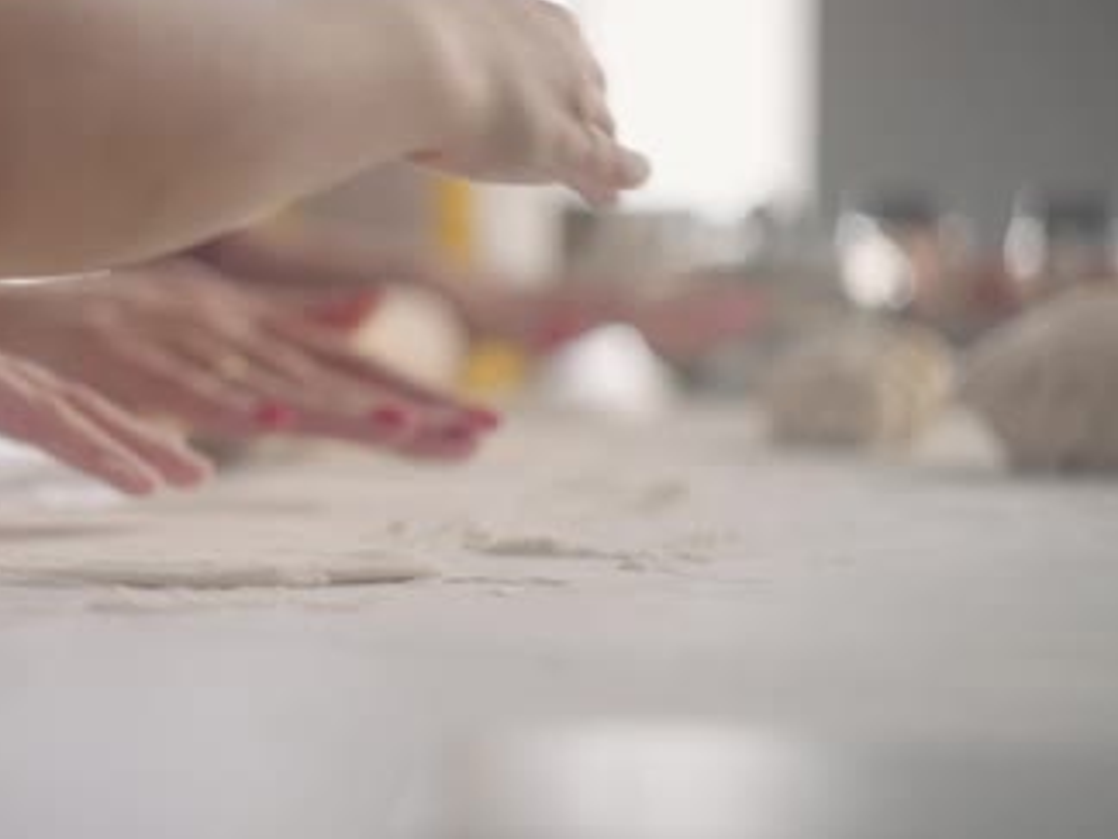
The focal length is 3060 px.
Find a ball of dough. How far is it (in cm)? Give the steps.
Position in the image: (860, 388)
Edge pixels: (764, 409), (950, 367)
Size in pixels = √((950 - 764)² + (409 - 367)²) = 191 px
Physical size ≈ 8.9 cm
Distance = focal length · physical size / size in pixels = 3060 · 8.9 / 191 = 142.6 cm
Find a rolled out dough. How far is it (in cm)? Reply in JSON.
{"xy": [12, 550], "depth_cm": 103.2}
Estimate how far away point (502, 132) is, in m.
0.948
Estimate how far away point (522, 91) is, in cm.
94.9
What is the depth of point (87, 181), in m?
0.867
